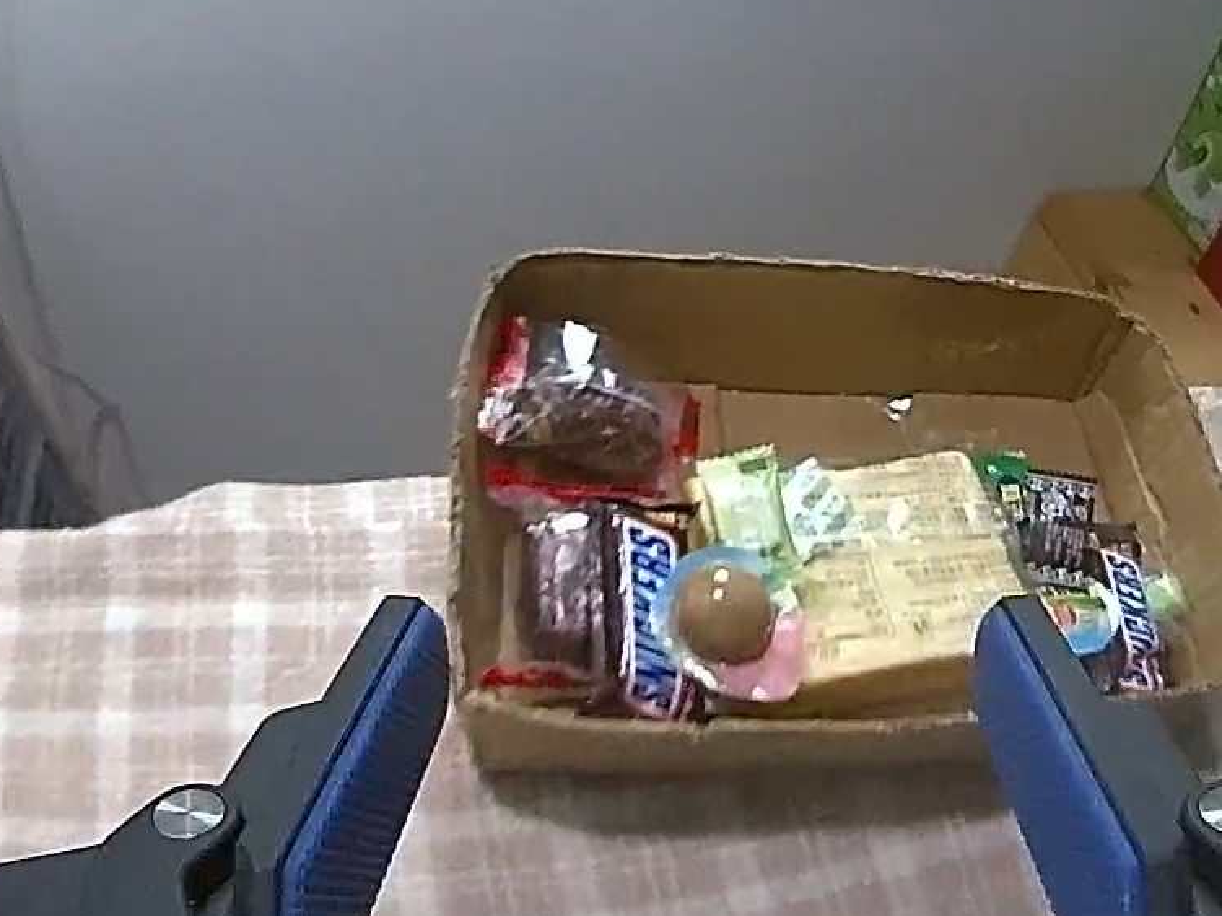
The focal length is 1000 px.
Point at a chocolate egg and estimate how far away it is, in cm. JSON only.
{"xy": [726, 610], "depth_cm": 27.1}
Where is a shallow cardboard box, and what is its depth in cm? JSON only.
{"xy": [798, 362], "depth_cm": 39.4}
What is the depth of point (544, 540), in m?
0.31
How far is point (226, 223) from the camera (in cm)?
72.5
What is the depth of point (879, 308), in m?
0.38
